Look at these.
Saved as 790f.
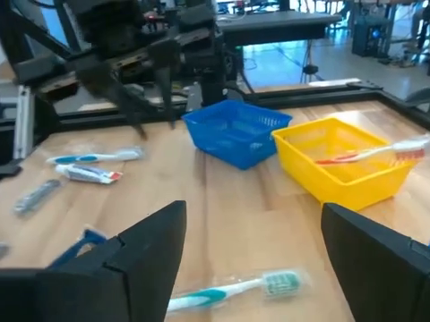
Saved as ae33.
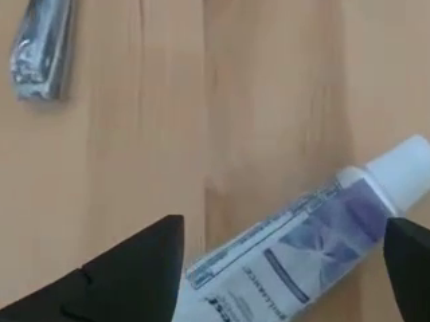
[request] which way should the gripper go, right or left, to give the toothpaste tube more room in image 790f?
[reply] right
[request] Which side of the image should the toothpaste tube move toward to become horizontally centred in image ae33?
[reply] left
